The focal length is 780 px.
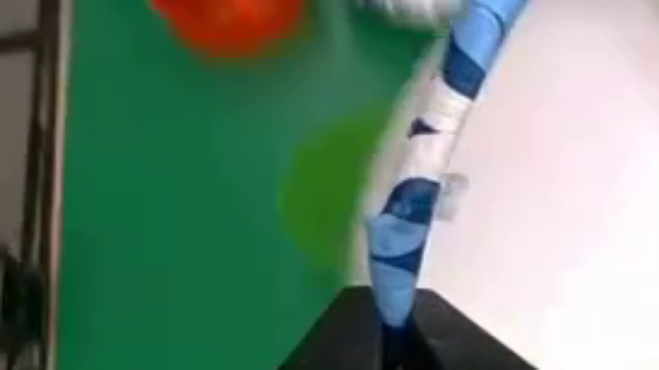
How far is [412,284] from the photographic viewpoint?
0.317ft

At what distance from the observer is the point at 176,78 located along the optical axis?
555 millimetres

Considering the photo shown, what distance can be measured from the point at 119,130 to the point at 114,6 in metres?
0.119

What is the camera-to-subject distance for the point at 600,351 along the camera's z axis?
0.571 feet

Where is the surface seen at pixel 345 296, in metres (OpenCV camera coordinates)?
(0.002, 0.015, 0.101)

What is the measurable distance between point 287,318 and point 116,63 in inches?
9.55

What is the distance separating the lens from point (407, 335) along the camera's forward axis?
0.092m

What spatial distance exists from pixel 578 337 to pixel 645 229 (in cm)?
3.1

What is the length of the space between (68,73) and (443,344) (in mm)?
542

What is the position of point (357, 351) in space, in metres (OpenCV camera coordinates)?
(0.003, 0.018, 0.083)

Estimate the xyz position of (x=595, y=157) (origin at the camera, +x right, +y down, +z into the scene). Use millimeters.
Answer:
(57, -6, 169)

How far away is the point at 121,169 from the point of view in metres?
0.524

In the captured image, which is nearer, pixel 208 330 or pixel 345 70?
pixel 208 330

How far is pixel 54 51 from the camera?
1.932ft

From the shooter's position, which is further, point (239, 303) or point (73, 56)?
point (73, 56)

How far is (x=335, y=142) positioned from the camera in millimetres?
466

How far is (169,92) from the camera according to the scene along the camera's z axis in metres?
0.550

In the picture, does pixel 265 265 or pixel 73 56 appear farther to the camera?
pixel 73 56

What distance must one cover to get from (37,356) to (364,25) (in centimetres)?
30.5

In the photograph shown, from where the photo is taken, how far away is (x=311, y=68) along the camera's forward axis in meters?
0.539

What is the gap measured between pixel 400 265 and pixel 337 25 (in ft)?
1.556
